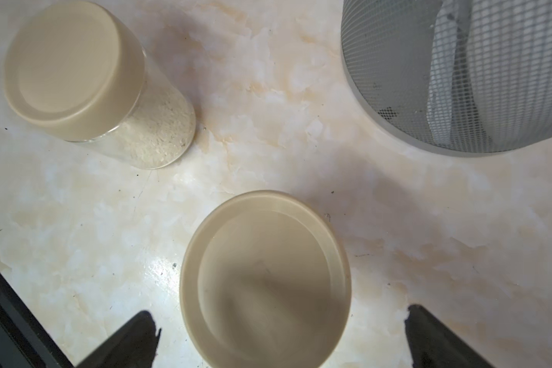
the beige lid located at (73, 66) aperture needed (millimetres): 84
